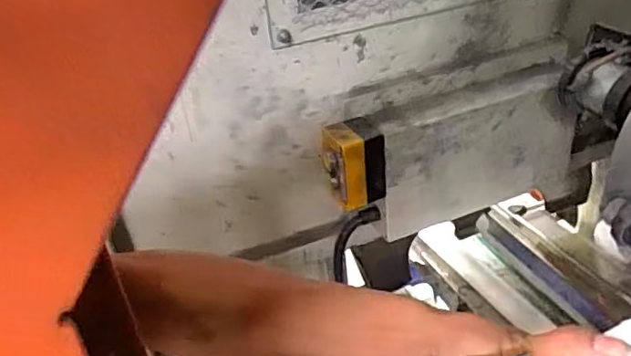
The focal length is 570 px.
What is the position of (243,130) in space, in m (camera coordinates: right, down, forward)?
(-0.101, -0.068, 0.808)

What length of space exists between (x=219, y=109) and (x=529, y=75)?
47.6 centimetres

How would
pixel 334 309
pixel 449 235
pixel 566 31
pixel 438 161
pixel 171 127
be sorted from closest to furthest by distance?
1. pixel 334 309
2. pixel 171 127
3. pixel 438 161
4. pixel 566 31
5. pixel 449 235

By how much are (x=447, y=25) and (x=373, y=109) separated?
0.554 feet

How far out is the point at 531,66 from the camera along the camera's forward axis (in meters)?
0.900

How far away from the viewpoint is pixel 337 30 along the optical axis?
2.558 feet

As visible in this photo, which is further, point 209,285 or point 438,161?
point 438,161

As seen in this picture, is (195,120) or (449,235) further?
(449,235)

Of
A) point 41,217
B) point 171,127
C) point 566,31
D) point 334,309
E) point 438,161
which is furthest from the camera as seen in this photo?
point 566,31

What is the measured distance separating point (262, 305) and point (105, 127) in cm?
34.8

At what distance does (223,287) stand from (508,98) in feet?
1.885

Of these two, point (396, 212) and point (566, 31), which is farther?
point (566, 31)

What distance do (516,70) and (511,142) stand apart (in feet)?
0.395

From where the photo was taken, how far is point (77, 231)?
0.268 ft

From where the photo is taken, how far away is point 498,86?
2.865 feet

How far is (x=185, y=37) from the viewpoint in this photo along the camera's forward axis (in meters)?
0.077

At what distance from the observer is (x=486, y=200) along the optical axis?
0.912 metres

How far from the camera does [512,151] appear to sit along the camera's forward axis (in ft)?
2.900

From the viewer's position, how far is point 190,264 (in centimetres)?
42.7

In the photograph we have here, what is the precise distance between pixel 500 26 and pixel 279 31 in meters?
0.368

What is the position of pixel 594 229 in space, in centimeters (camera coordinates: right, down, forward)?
(56.7, 10.5, 116.4)

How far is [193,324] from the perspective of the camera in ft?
1.373

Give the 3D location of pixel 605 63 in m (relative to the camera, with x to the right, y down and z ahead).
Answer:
(0.344, -0.136, 0.681)
